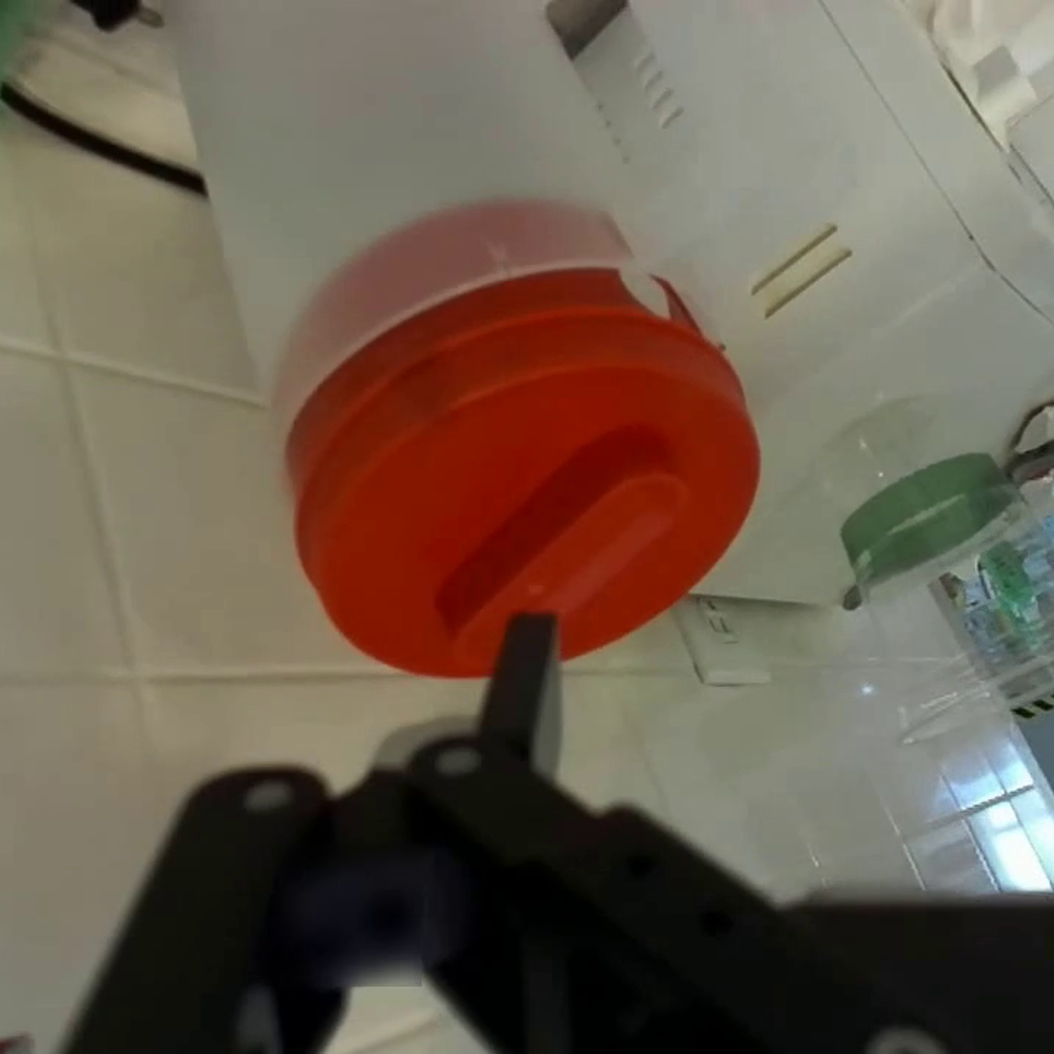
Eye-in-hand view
1. How wide do my fingers need to spread to hold the lid at (524, 441)? Roughly is fine.
11 cm
2. How far does the lid at (524, 441) lie from the point of view of this shot? Roughly is fine.
23 cm
